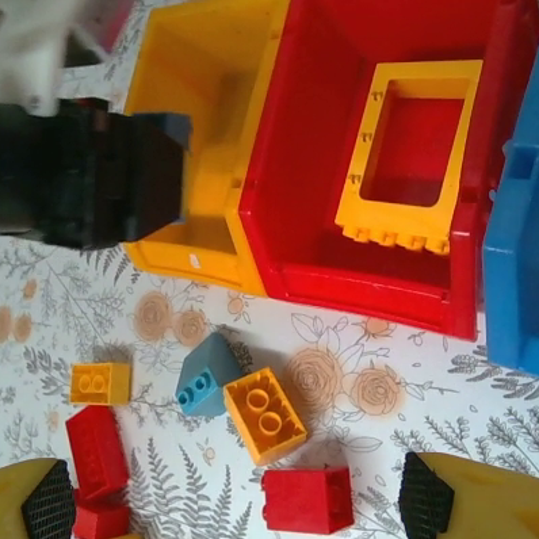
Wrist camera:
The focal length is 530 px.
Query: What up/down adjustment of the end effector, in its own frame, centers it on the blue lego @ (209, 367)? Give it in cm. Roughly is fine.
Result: Shift 12 centimeters down.
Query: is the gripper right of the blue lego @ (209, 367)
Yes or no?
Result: yes
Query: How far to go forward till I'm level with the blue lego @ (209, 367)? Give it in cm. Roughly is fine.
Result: 20 centimeters or so.
